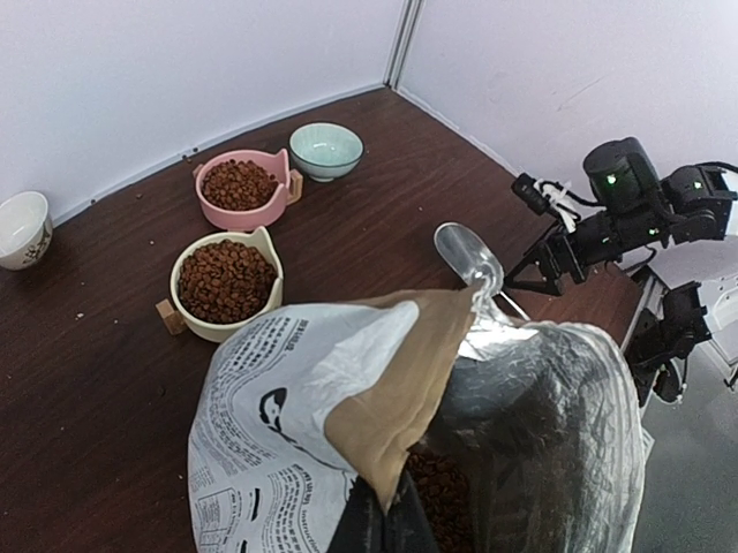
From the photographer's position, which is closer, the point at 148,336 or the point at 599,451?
the point at 599,451

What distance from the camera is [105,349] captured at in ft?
1.217

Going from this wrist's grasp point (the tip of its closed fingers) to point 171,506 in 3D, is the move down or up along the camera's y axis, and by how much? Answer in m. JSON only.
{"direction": "down", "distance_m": 0.161}

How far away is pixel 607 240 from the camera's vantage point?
0.388m

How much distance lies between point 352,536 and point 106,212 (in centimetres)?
59.3

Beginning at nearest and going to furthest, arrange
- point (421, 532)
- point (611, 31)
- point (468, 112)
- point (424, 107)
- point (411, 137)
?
1. point (421, 532)
2. point (611, 31)
3. point (411, 137)
4. point (468, 112)
5. point (424, 107)

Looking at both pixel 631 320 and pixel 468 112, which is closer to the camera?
pixel 631 320

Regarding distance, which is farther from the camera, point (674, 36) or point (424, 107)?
point (424, 107)

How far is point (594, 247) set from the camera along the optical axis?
15.81 inches

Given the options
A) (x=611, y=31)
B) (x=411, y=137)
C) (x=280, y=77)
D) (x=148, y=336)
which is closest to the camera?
(x=148, y=336)

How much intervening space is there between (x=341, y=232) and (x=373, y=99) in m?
0.400

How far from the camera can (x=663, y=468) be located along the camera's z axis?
0.428 m

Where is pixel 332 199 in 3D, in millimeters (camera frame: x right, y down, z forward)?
(-70, -134, 571)

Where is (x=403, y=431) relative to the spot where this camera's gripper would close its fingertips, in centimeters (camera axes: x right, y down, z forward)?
(0.4, -2.0, -0.7)

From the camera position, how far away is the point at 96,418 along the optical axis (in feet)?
1.076

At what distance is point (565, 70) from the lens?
0.578 metres

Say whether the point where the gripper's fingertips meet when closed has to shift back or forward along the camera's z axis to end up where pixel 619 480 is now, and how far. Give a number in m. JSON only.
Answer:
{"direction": "forward", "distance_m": 0.042}

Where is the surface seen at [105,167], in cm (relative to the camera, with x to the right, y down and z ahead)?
(-42.2, -18.7, 47.8)

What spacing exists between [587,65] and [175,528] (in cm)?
88.4

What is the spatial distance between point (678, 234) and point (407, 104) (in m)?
0.626

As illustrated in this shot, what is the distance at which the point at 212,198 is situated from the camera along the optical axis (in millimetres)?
467

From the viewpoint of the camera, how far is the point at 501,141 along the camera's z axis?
76.0cm

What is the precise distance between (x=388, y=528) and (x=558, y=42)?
76.5cm

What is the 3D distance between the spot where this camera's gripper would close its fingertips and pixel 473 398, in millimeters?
129

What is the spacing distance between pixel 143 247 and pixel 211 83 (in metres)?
0.288

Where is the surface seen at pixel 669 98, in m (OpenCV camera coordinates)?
(0.484, -0.318, 0.469)

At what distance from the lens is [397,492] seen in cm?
7.8
